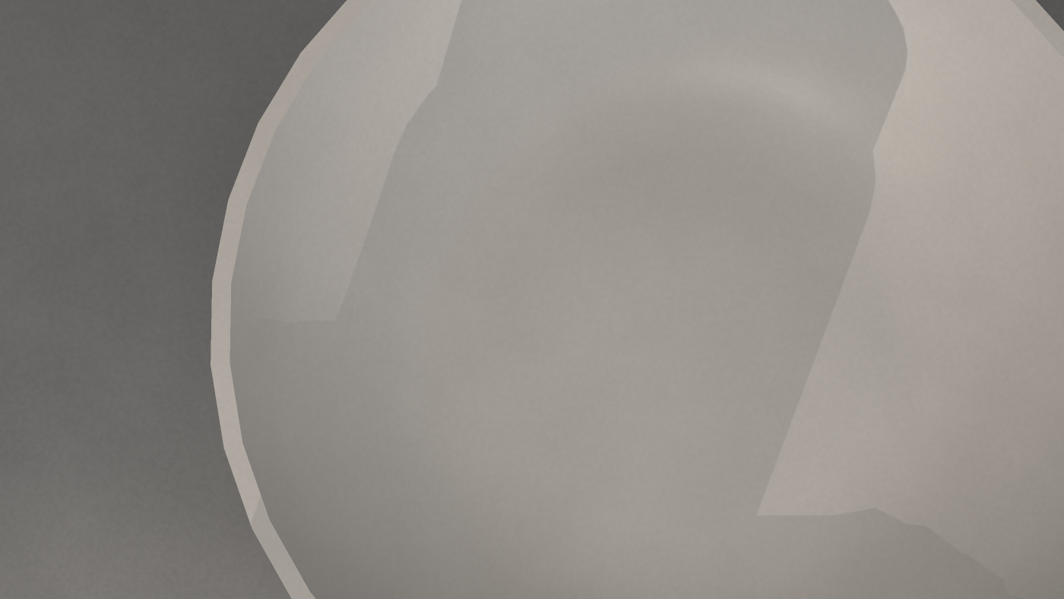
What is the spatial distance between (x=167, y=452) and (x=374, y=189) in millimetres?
56

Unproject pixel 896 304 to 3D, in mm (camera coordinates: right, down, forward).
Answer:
(61, 1, 421)

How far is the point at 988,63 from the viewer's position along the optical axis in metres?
0.411

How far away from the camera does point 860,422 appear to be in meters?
0.418

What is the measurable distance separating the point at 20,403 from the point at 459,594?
0.267 ft

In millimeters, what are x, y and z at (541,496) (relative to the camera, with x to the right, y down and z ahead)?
(2, 32, 416)

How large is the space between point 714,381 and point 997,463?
0.048 m

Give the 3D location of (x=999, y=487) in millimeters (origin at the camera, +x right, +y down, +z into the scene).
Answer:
(76, 30, 408)

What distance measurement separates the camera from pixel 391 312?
1.370 ft

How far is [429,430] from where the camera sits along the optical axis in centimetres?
41.6

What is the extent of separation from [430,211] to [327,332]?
0.028 metres

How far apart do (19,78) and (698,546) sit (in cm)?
14.0

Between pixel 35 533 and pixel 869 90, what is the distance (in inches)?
6.17

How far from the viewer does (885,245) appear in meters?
0.423

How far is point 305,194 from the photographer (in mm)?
407

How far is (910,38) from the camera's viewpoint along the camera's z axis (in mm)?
416

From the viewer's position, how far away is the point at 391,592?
15.73 inches

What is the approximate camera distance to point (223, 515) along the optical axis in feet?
1.375
